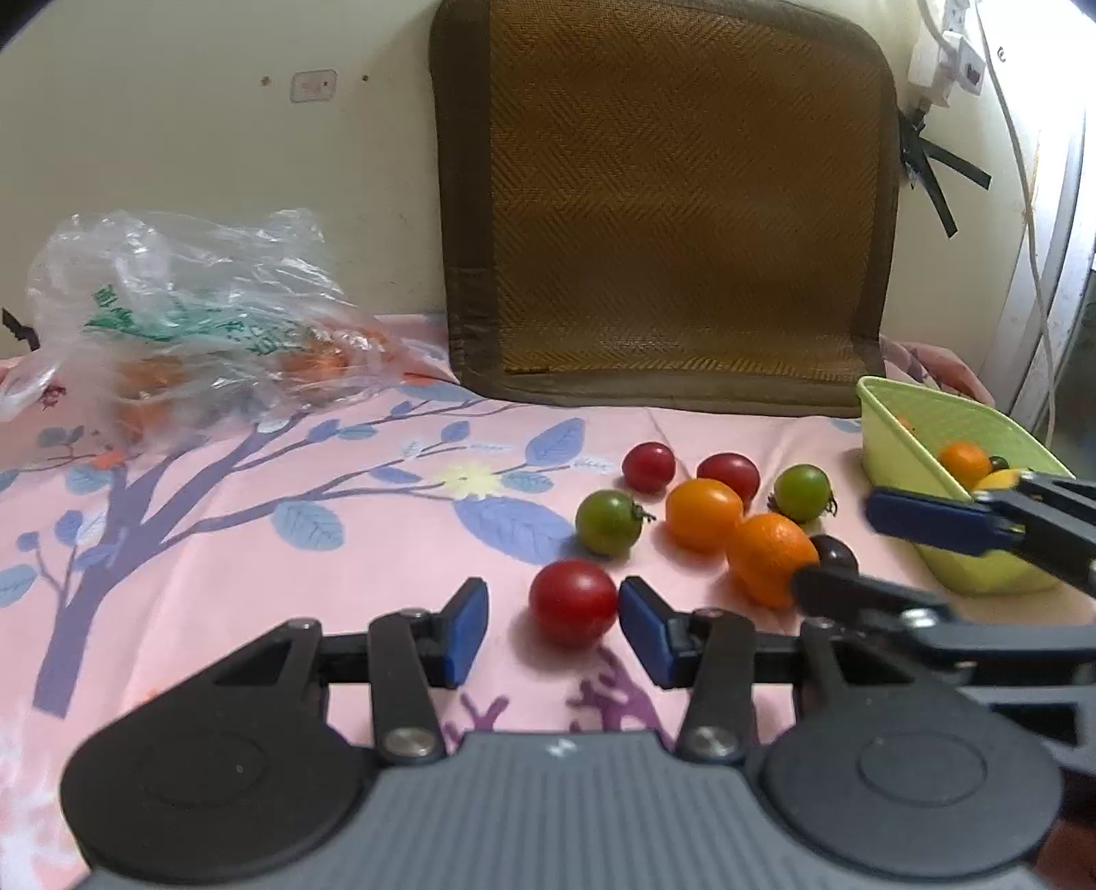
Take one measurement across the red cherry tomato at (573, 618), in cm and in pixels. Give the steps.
Real span ≈ 3.2 cm
Edge pixels: (573, 558), (573, 652)
Span in the image = 652 − 558 = 94 px
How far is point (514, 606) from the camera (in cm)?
18.2
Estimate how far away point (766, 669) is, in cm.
9.4
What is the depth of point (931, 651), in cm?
9.0
